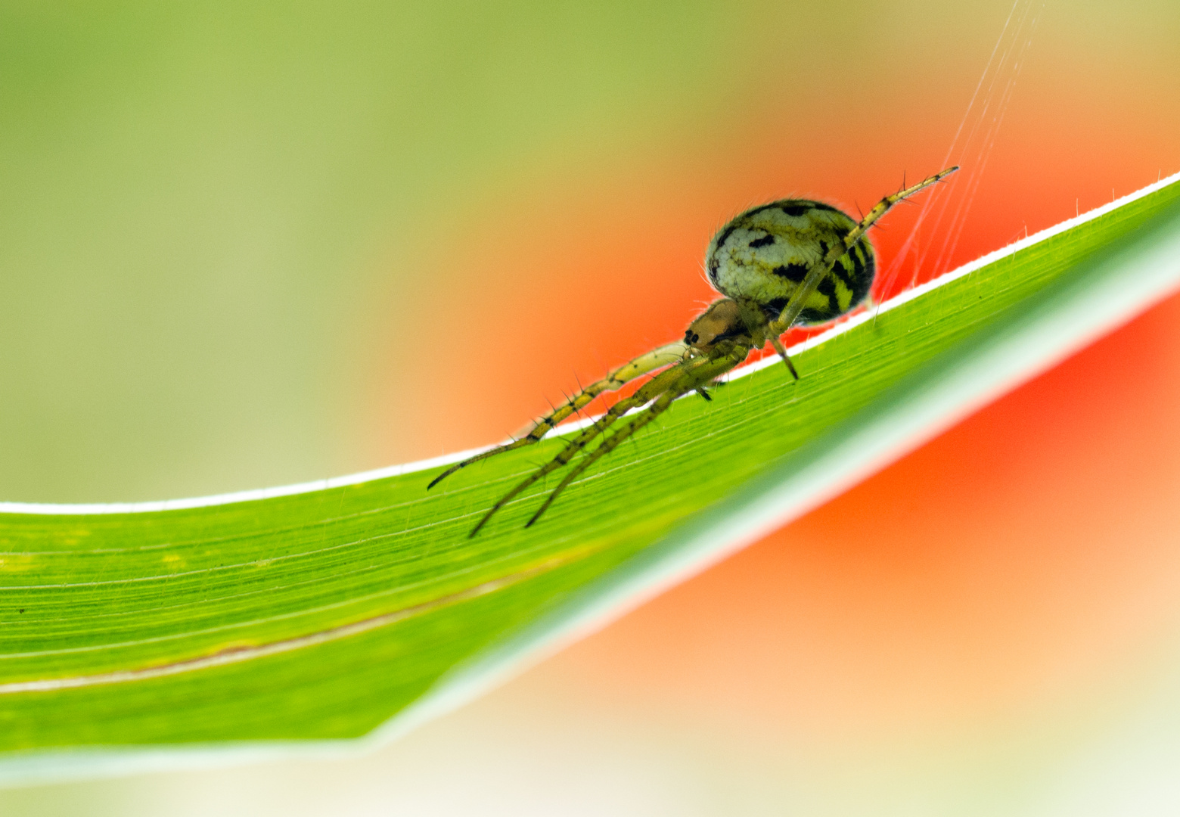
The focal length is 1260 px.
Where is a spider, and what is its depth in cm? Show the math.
Location: (752, 313)
Opposite edges: (469, 535), (954, 166)
Size in the image = sqrt((954 - 469)**2 + (535 - 166)**2) = 609 px
Physical size ~ 1.4 cm
Distance from the camera = focal length * physical size / size in the image = 1260 * 1.4 / 609 = 2.9 cm
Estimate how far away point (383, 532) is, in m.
0.02
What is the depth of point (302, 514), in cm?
1.9
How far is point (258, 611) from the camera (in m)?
0.02
